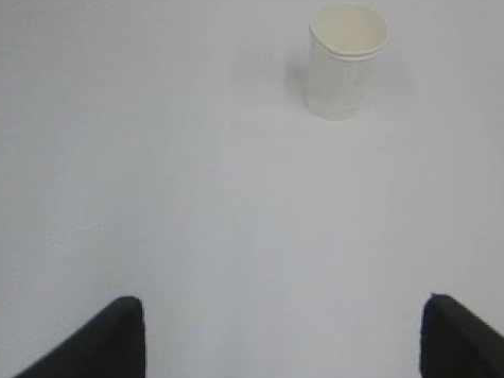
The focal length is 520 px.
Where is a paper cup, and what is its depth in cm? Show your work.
Location: (349, 33)
Endpoints: (343, 119), (350, 2)
Apparent size = √((350 - 343)² + (119 - 2)²) = 117 px
Real size ≈ 10.4 cm
Depth = focal length · real size / apparent size = 520 · 10.4 / 117 = 46.2 cm
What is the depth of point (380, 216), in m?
0.428
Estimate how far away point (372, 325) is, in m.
0.369
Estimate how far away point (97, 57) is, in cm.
52.0
